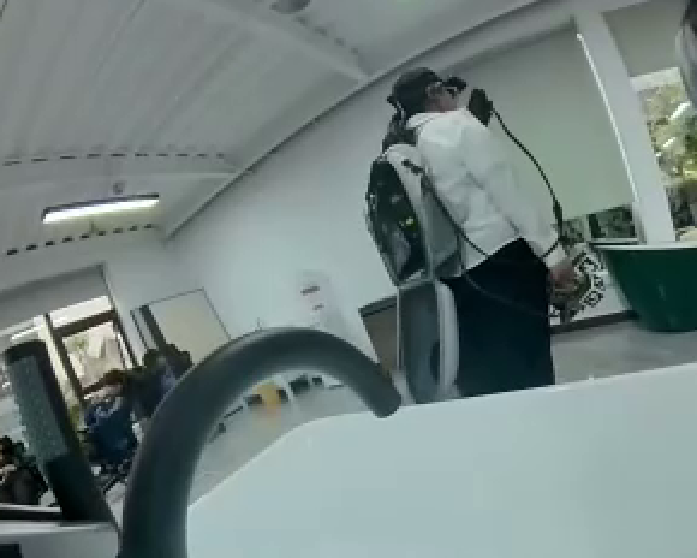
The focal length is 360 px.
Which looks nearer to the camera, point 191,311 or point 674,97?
point 674,97

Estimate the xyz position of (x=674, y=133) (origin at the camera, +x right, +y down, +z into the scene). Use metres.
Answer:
(2.578, -1.413, 2.388)

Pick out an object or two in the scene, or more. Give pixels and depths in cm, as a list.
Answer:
- standing person [469, 248]: 105.7 cm

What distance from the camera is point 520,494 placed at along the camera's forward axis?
60.1cm

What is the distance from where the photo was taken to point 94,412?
2939mm

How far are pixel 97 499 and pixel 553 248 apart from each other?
1.13 m

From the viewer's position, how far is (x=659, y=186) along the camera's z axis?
2.32 meters

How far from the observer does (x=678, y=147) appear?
2.39m

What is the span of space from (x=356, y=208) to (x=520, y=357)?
2829 mm

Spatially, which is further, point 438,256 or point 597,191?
point 597,191

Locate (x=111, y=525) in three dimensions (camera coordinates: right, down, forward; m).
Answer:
(-0.140, 0.126, 0.158)

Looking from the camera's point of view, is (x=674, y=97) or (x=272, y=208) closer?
(x=674, y=97)

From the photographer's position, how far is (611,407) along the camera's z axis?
0.53 metres

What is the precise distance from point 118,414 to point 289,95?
3304 millimetres

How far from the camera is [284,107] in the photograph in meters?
3.67

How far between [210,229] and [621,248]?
444.8 cm

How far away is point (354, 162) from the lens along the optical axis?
3.64m

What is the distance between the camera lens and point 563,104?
2.75 meters
